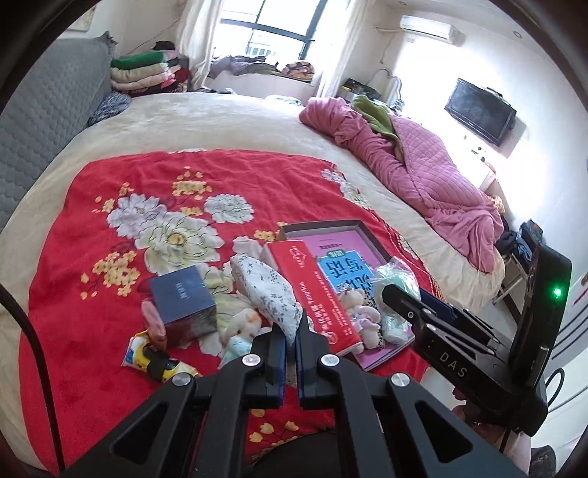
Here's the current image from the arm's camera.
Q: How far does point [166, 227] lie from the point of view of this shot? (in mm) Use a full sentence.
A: The distance from the camera to point [166, 227] is 390 mm.
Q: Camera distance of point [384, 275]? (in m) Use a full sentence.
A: The distance from the camera to point [384, 275] is 0.190 m.
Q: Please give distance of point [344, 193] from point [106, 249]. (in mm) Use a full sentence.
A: The distance from point [344, 193] to point [106, 249] is 635 mm.
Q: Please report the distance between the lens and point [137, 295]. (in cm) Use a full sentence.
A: Point [137, 295] has a depth from the camera of 28.7 cm.
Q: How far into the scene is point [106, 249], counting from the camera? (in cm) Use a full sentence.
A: The camera is separated from point [106, 249] by 31.4 cm.
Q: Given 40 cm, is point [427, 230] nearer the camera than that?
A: No.
